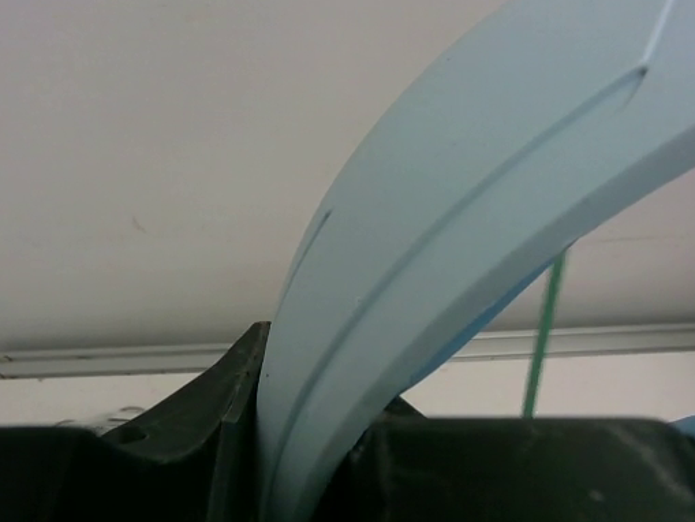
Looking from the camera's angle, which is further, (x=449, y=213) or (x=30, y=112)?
(x=30, y=112)

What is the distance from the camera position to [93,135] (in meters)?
0.550

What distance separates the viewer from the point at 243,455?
85 mm

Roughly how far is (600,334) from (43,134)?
0.772 metres

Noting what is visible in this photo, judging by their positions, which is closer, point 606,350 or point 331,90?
point 331,90

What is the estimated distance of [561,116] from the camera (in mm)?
61

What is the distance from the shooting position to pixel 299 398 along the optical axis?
75 mm

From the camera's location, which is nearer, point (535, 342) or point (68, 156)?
point (68, 156)

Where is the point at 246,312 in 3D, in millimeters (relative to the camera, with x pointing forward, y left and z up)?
(753, 144, -73)

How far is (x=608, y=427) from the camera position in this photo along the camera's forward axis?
0.035 meters

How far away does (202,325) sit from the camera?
770 millimetres

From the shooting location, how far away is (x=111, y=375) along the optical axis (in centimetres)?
73.2

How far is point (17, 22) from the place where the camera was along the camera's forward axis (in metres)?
0.468

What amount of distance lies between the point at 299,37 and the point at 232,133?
123 mm

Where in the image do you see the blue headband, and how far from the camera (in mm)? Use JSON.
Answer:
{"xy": [478, 215], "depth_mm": 63}

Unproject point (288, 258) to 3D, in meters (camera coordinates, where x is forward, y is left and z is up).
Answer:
(0.687, 0.076, 0.002)

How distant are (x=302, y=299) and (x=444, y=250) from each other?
28 mm

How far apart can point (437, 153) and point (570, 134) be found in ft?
0.058
